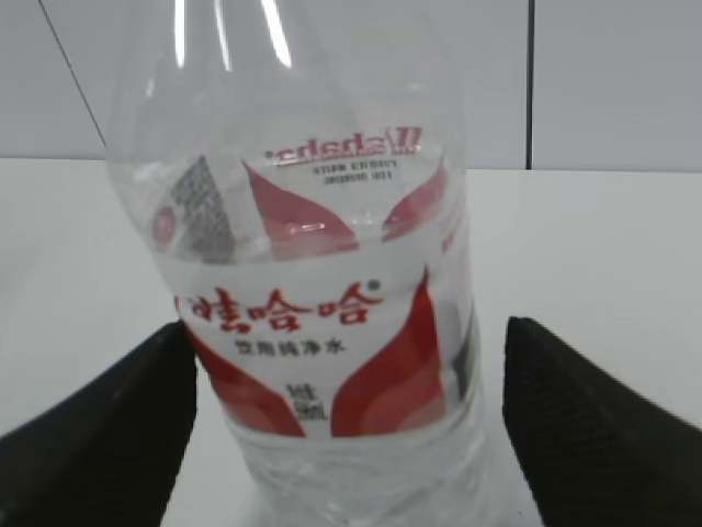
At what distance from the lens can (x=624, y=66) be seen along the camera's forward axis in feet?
1.065

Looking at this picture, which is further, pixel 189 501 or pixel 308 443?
pixel 189 501

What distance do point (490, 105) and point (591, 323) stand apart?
0.171 metres

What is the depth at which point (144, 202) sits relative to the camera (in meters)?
0.437

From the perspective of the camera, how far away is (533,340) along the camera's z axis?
0.105 meters

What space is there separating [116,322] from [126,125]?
0.237 metres

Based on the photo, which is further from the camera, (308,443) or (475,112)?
(475,112)

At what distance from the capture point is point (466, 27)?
0.339 metres

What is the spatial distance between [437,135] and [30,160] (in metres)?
0.429

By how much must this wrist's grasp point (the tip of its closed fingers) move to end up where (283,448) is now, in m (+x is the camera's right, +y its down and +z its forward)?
(-0.014, 0.018, -0.007)

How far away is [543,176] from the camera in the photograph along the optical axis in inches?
14.84

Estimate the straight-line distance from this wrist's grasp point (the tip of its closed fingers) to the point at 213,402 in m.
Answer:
0.157

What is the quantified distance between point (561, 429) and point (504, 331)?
17.6 cm

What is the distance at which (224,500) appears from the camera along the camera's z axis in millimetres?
213

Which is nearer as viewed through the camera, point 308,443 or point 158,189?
point 308,443

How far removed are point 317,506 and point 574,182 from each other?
30.4cm

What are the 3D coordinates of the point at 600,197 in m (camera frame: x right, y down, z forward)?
(0.158, -0.030, 0.347)

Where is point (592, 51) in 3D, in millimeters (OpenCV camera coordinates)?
(143, -115, 325)

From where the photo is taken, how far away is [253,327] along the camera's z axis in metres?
0.096

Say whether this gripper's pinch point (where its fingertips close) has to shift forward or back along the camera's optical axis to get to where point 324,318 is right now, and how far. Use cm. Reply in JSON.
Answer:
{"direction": "back", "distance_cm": 2.9}

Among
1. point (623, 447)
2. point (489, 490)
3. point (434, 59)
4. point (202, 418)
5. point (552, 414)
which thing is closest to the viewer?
point (623, 447)

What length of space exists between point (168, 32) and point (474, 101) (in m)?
0.236

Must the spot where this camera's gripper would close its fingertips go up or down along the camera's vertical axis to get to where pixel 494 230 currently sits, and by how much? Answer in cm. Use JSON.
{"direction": "up", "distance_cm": 3.4}

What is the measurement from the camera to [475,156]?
393mm

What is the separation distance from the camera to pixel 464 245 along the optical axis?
0.318 metres

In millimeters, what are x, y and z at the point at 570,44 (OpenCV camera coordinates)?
(131, -120, 327)

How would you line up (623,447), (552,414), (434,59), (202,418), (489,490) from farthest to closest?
(434,59) → (202,418) → (489,490) → (552,414) → (623,447)
